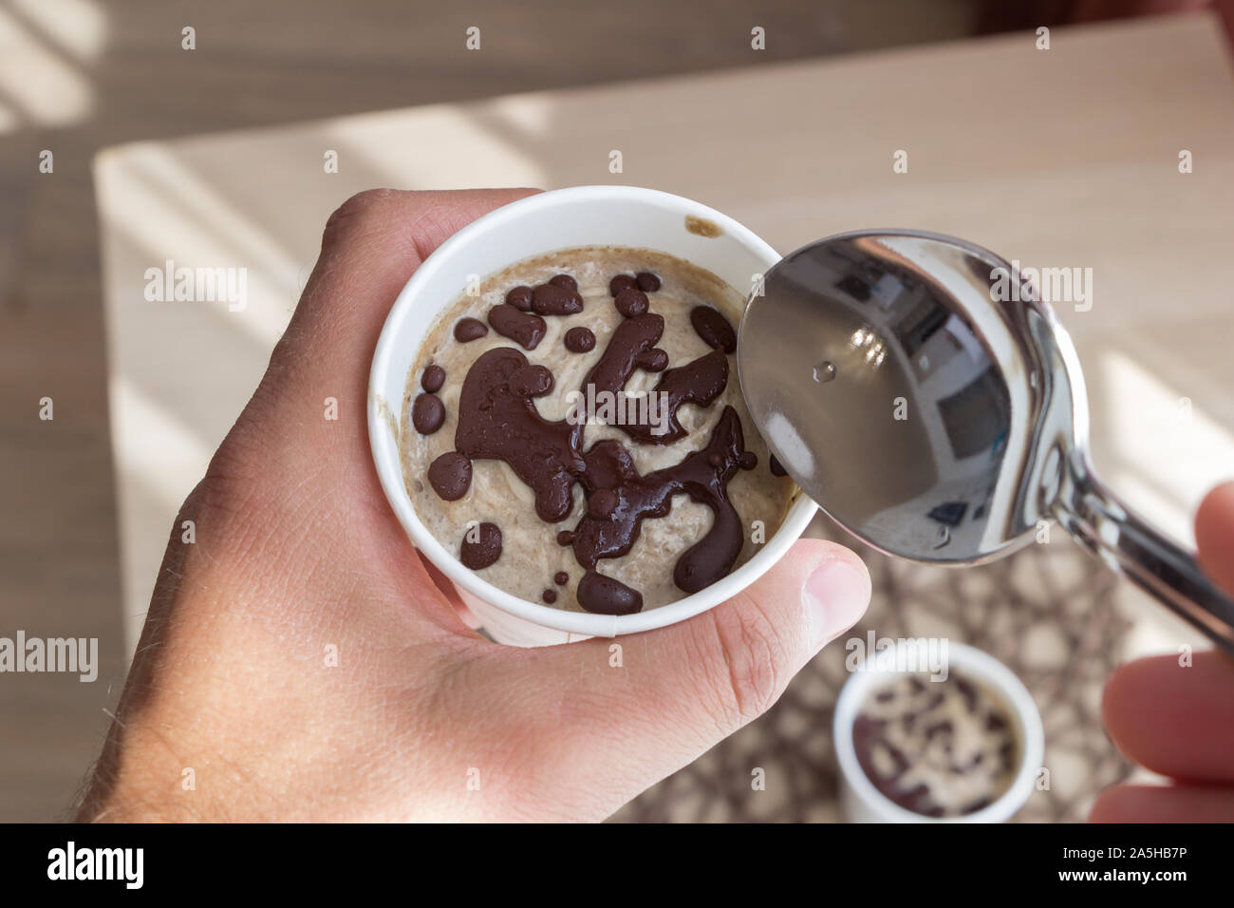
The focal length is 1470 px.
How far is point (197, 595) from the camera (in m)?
0.264
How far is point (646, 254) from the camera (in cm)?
28.7
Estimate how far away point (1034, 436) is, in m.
0.247
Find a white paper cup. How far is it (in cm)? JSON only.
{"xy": [516, 246], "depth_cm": 28.1}
